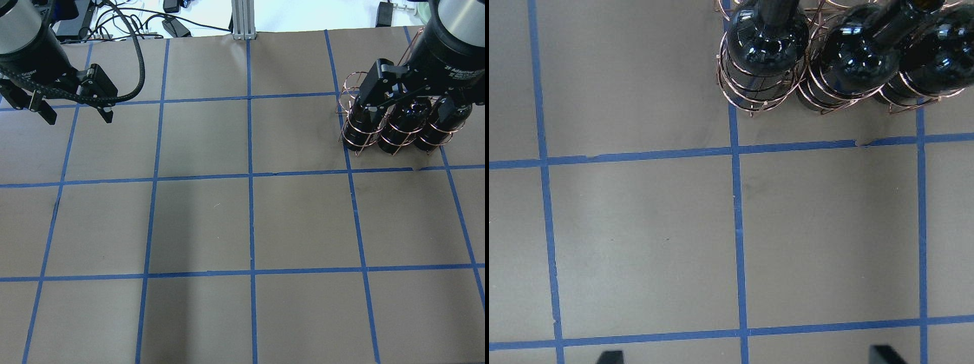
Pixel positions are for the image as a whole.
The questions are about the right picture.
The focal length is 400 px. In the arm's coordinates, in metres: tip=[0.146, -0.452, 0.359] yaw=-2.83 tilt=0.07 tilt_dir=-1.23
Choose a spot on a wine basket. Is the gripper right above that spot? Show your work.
Wine basket: at (816, 91)
Going straight down, the gripper lands at: (725, 247)
Error right in the picture ~ 0.098 m
Error up in the picture ~ 0.174 m
Picture right, in the arm's axes = (cos(yaw), sin(yaw)) = (cos(-2.83), sin(-2.83)) = (-0.952, -0.307)
Picture up, in the arm's axes = (-sin(yaw), cos(yaw)) = (0.307, -0.952)
Move = error right * picture right + error up * picture up = 0.098 * (-0.952, -0.307) + 0.174 * (0.307, -0.952) = (-0.040, -0.196) m
Target = tip + move = (0.146, -0.452) + (-0.040, -0.196) = (0.106, -0.648) m
Length of the move = sqrt((-0.040)**2 + (-0.196)**2) = 0.200 m
Lined up (within 0.02 m)? 0.200 >= 0.02, so no
